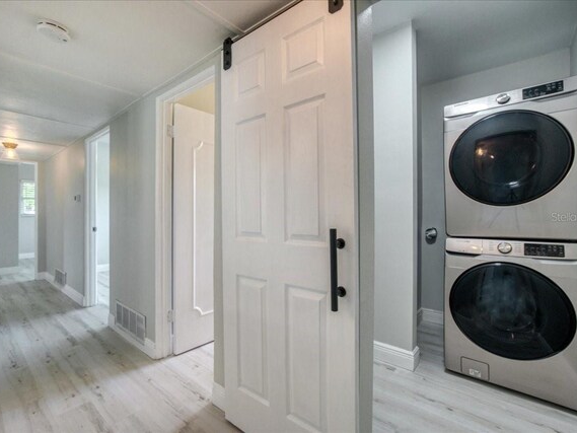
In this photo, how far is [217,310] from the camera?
1759 millimetres

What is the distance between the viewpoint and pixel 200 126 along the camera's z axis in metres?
2.54

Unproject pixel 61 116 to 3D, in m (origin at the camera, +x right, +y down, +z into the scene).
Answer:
(-2.34, -1.03, 2.82)

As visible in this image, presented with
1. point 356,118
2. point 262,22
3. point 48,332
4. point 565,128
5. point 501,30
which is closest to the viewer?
point 356,118

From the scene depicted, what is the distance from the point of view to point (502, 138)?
77.7 inches

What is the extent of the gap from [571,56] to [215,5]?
2.74 m

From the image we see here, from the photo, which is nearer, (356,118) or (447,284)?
(356,118)

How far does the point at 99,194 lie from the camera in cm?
616

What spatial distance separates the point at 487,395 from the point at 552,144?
164cm

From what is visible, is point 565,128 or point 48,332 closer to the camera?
point 565,128

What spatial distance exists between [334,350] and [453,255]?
141cm

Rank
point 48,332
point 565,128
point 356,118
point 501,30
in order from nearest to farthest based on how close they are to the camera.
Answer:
point 356,118, point 565,128, point 501,30, point 48,332

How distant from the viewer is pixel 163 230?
90.7 inches

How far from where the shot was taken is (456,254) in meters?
2.10

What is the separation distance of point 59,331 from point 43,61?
258cm

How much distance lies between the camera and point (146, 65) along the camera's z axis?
191cm

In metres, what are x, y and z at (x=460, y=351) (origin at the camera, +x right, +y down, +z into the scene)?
(1.22, 0.95, 2.05)

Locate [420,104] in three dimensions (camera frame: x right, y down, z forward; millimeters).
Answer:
(1403, -1193, 3079)

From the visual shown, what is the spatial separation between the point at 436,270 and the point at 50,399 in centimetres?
341

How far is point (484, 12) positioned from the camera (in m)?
1.91

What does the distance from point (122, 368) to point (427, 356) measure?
2.47 metres

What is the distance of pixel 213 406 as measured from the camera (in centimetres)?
177
